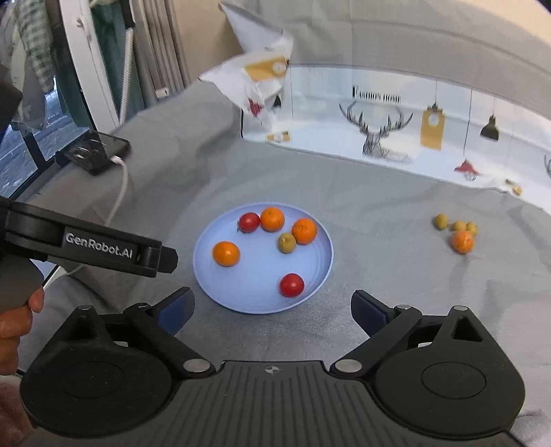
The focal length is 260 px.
[request] Of the two, pixel (365, 101) and pixel (479, 328), which is closest to the camera?
(A) pixel (365, 101)
(B) pixel (479, 328)
[reply] B
[request] How far apart, point to point, are pixel (262, 182) and pixel (66, 236)?
(A) 0.426 metres
(B) 0.288 metres
[reply] A
[request] Please determine how far apart pixel (479, 328) and pixel (414, 251) are.
(A) 0.093 metres
(B) 0.174 metres
(C) 0.325 metres
(D) 0.050 metres
[reply] C
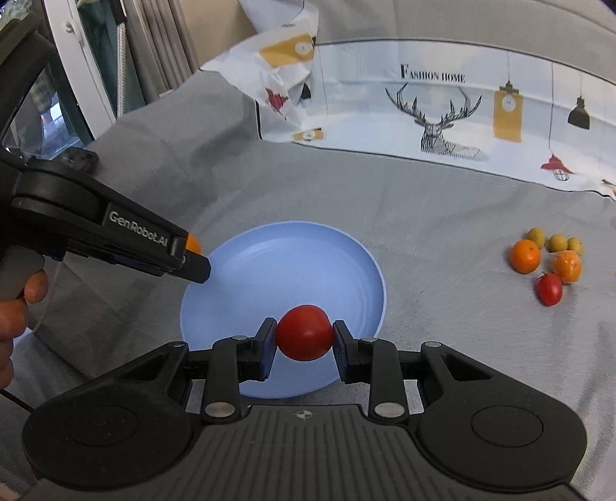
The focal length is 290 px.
[request] Of the two, pixel (371, 160) and pixel (504, 227), which is closest to the camera?
(A) pixel (504, 227)
(B) pixel (371, 160)
[reply] A
[request] How far apart, point to point, are pixel (424, 181) and pixel (326, 233)?
(A) 0.186 metres
(B) 0.086 metres
[reply] A
[request] Please determine how far apart pixel (307, 191) and pixel (227, 317) are.
(A) 0.129 metres
(B) 0.215 metres
[reply] B
